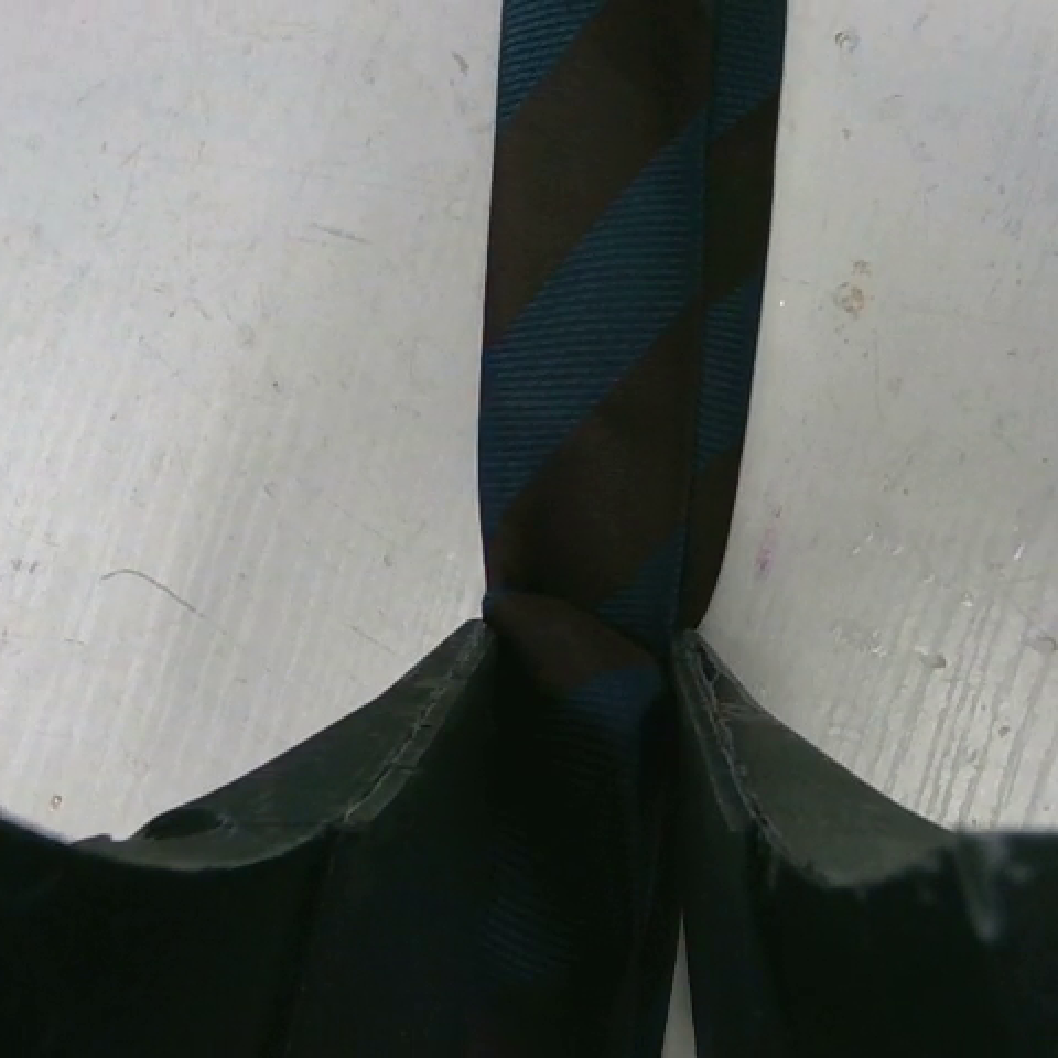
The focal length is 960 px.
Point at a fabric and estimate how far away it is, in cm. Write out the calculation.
Location: (638, 78)
Opposite edges: (482, 517), (726, 532)
Span in the image = sqrt((726 - 482)**2 + (532 - 517)**2) = 244 px
Real span ~ 3.9 cm
Distance from the camera = focal length * real span / span in the image = 960 * 3.9 / 244 = 15.3 cm
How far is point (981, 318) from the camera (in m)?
0.151
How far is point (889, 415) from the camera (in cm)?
15.1
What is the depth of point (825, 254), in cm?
15.4
